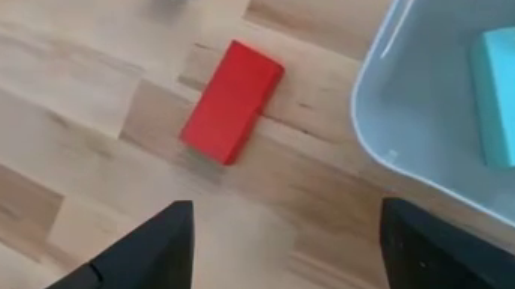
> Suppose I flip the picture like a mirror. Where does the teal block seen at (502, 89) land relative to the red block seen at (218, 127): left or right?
left
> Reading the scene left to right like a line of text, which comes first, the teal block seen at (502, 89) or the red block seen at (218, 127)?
the red block
